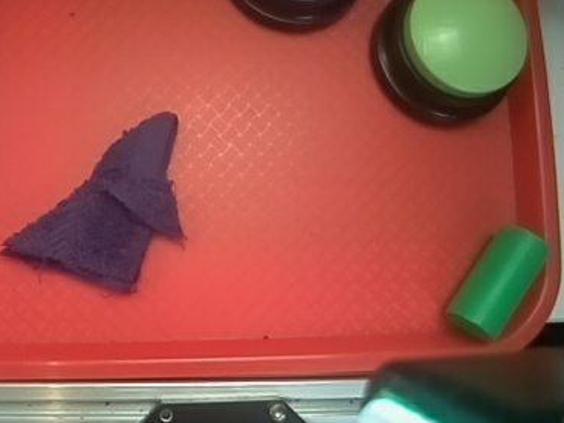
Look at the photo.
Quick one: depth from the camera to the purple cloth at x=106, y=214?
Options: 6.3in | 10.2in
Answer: 10.2in
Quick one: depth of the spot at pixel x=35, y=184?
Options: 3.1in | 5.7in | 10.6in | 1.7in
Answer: 10.6in
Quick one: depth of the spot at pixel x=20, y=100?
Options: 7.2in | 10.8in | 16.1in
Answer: 10.8in
